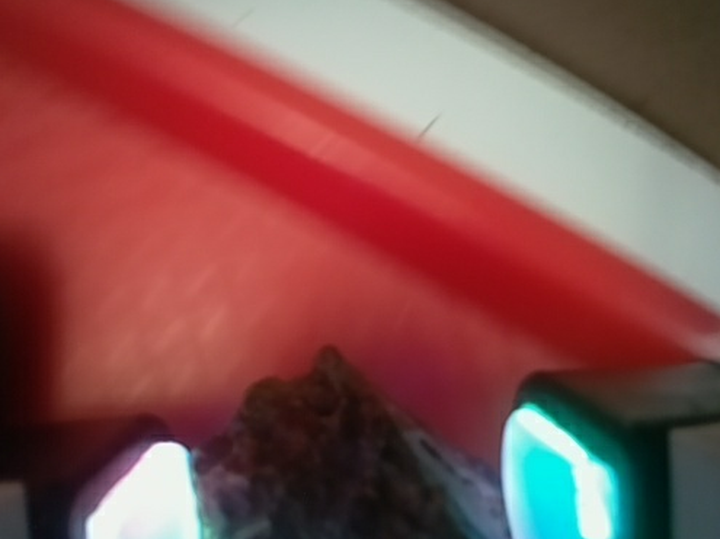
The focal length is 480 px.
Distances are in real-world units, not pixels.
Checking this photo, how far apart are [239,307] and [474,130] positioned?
0.066 metres

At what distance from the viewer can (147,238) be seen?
92 millimetres

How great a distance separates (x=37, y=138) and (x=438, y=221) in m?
0.081

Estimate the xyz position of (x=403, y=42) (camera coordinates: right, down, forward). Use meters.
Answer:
(0.010, -0.053, 0.111)

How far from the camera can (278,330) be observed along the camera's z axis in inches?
3.67

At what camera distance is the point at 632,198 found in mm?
113

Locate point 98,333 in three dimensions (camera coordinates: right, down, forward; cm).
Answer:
(-5.0, 1.2, 8.9)

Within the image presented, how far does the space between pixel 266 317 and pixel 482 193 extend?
46 mm

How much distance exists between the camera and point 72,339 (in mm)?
88

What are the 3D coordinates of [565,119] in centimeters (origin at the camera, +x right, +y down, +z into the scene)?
(4.9, -3.6, 11.4)

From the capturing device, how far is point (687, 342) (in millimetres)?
82

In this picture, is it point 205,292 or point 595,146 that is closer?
point 205,292

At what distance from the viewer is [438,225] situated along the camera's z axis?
0.083 meters

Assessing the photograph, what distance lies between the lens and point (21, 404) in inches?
3.32

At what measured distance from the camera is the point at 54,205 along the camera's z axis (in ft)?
0.297

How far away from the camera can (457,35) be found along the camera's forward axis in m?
0.114

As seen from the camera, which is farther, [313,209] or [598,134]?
[598,134]

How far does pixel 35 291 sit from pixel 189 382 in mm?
35

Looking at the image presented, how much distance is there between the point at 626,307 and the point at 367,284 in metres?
0.047

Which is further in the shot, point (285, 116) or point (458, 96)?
point (458, 96)

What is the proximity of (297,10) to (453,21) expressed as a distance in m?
0.037
